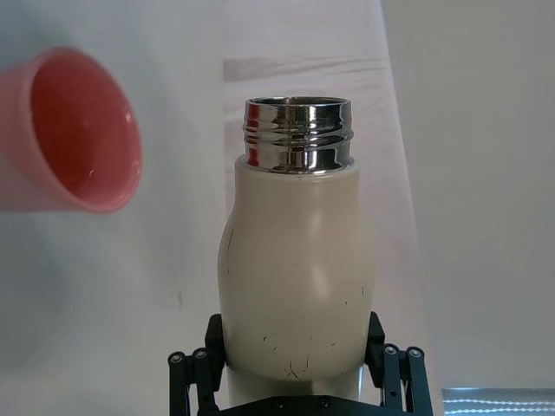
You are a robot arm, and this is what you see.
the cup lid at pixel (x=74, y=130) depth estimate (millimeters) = 171
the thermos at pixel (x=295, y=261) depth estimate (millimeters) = 123
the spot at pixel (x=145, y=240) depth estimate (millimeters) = 320
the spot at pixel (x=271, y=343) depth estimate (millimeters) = 136
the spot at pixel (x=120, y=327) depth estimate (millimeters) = 272
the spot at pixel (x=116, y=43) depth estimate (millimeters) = 308
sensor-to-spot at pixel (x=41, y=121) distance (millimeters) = 168
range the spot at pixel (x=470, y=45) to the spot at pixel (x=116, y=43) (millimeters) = 669
